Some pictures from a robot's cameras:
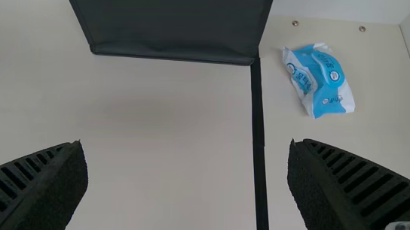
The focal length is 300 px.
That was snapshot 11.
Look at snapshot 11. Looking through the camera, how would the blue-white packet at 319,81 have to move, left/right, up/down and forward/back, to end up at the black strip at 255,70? left by 8.9cm, up by 3.2cm, forward by 7.0cm
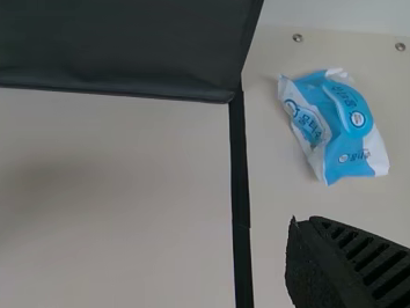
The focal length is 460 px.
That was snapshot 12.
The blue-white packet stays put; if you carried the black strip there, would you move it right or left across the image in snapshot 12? right
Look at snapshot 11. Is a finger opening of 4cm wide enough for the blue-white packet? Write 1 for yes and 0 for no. 0
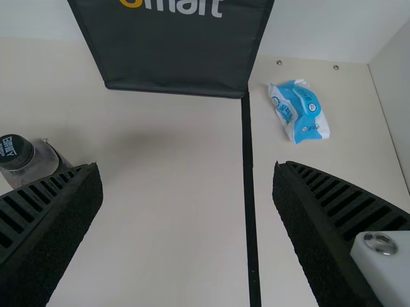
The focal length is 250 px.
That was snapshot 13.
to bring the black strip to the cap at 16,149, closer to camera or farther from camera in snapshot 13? closer
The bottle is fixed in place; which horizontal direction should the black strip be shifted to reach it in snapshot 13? left
